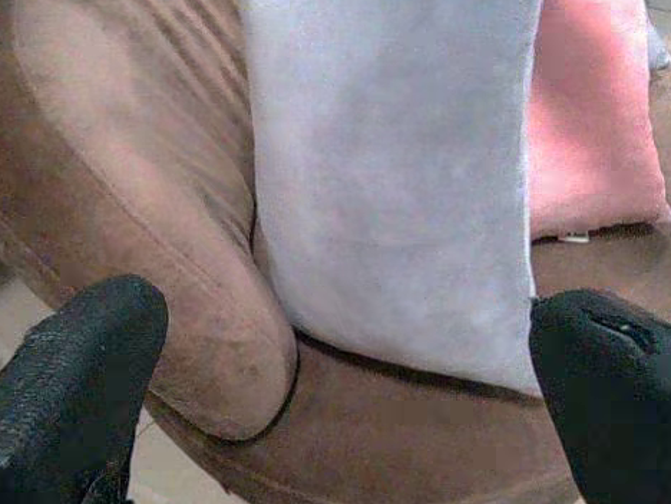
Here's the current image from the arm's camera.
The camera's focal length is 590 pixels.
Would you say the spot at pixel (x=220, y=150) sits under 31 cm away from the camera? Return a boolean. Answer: false
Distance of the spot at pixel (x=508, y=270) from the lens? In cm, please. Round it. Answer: 42 cm
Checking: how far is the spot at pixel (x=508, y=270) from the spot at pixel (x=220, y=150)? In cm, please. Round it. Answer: 30 cm
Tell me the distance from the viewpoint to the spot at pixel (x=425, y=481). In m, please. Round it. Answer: 0.48 m
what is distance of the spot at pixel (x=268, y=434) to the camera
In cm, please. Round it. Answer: 52 cm
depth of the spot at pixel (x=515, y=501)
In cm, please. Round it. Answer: 48 cm
